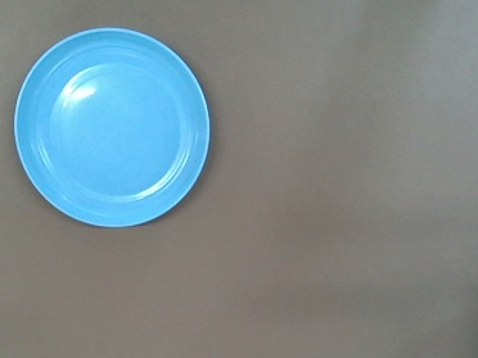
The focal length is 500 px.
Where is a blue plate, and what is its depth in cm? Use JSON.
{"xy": [112, 126], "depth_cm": 51.9}
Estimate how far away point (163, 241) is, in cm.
55.4
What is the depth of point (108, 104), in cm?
51.4
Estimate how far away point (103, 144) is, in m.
0.523
